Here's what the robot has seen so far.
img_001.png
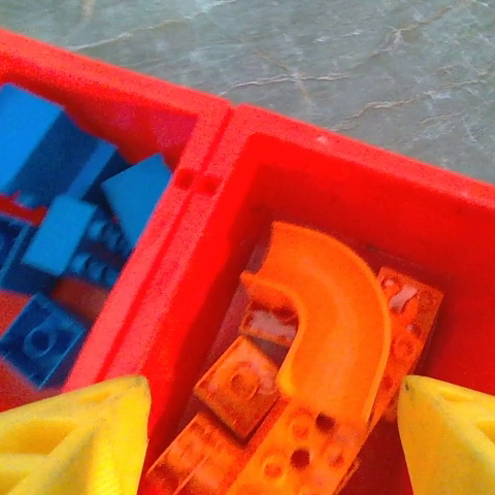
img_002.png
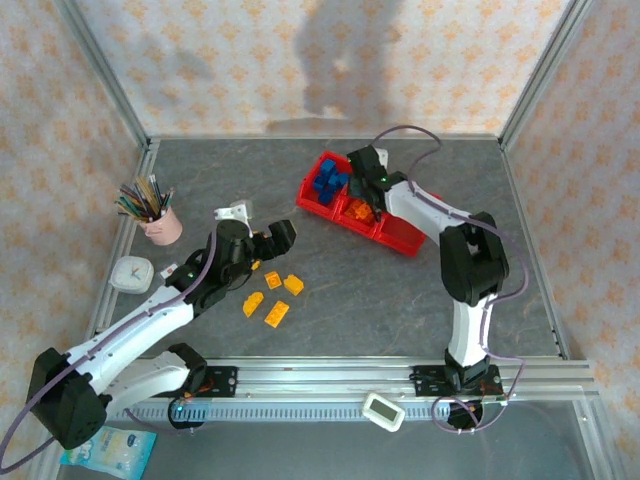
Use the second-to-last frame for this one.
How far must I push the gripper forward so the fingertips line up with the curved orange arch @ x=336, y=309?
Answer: 0.051 meters
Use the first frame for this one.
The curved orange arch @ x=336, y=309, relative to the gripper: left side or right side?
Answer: Right
